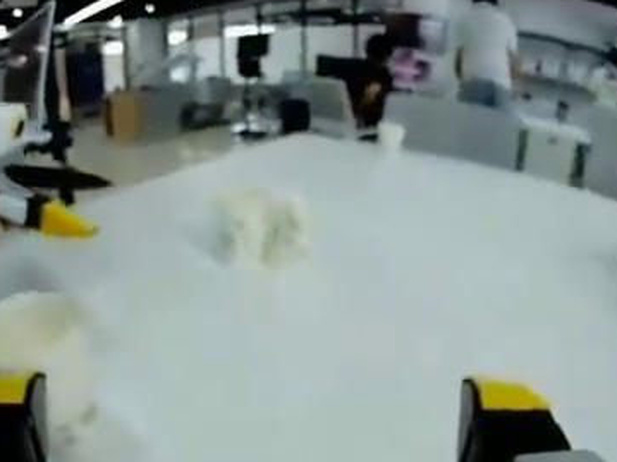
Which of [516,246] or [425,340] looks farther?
[516,246]

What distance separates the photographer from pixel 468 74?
6.847 feet

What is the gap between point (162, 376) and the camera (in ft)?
0.876

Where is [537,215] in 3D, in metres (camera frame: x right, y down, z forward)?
(0.467, -0.027, 0.633)

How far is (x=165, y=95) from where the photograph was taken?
4.833 meters

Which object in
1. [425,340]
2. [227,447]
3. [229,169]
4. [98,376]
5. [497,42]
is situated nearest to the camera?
[227,447]

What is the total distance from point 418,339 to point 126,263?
14.10 inches

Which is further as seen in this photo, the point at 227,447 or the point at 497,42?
the point at 497,42

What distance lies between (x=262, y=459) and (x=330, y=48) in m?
5.797

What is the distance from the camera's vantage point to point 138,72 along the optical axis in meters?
4.943

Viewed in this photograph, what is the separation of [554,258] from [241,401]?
19.49 inches

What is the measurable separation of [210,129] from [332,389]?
552.4 cm

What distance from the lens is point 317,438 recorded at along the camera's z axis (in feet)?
0.748

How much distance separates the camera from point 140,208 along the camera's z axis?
23.55 inches

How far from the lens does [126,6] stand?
4.615 metres

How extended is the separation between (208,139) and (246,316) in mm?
4916

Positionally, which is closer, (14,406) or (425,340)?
(14,406)

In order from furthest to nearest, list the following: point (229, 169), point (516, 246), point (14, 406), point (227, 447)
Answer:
point (229, 169)
point (516, 246)
point (227, 447)
point (14, 406)

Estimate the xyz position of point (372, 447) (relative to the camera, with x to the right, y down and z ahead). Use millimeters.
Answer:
(50, 151, 222)

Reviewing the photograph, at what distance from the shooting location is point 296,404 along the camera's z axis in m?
0.257

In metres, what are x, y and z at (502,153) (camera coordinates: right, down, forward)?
(0.582, -0.218, 0.952)

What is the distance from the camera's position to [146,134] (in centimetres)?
473.9

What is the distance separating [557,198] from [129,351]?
0.917 metres
